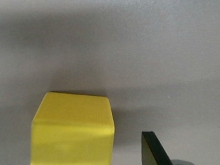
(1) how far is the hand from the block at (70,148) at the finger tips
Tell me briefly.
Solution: The distance separating the block at (70,148) from the fingertips is 0.021 meters.
